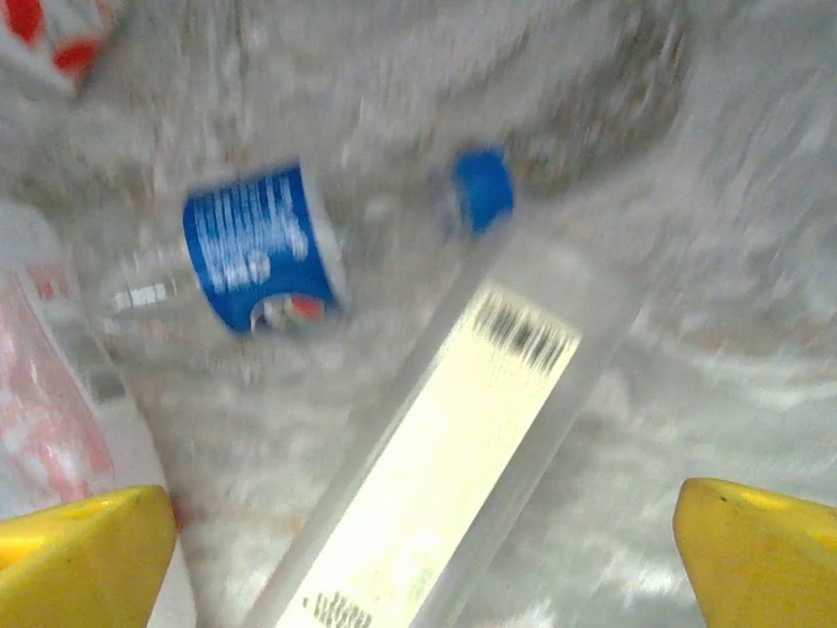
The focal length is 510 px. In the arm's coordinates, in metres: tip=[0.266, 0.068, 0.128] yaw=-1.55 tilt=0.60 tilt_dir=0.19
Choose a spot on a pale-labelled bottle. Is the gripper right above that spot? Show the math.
Pale-labelled bottle: pixel (458, 445)
Where the gripper would land: (447, 464)
Offset right in the image: about 0.003 m
Offset up in the image: about 0.006 m
Image right, in the arm's axes = (cos(yaw), sin(yaw)) = (cos(-1.55), sin(-1.55)) = (0.021, -1.000)
Image up, in the arm's axes = (-sin(yaw), cos(yaw)) = (1.000, 0.021)
Move = offset right * image right + offset up * image up = 0.003 * (0.021, -1.000) + 0.006 * (1.000, 0.021) = (0.006, -0.003) m
Goal = tip + move = (0.266, 0.068) + (0.006, -0.003) = (0.272, 0.065) m
Length of the move = sqrt(0.006^2 + (-0.003)^2) = 0.007 m
Lined up (within 0.02 m)? 0.007 < 0.02, so yes
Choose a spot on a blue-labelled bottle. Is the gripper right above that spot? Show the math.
Blue-labelled bottle: pixel (260, 249)
Where the gripper would land: (447, 464)
Offset right in the image: about -0.061 m
Offset up in the image: about 0.068 m
Image right, in the arm's axes = (cos(yaw), sin(yaw)) = (cos(-1.55), sin(-1.55)) = (0.021, -1.000)
Image up, in the arm's axes = (-sin(yaw), cos(yaw)) = (1.000, 0.021)
Move = offset right * image right + offset up * image up = -0.061 * (0.021, -1.000) + 0.068 * (1.000, 0.021) = (0.067, 0.062) m
Goal = tip + move = (0.266, 0.068) + (0.067, 0.062) = (0.333, 0.130) m
Length of the move = sqrt(0.067^2 + 0.062^2) = 0.091 m
Lined up (within 0.02 m)? 0.091 >= 0.02, so no
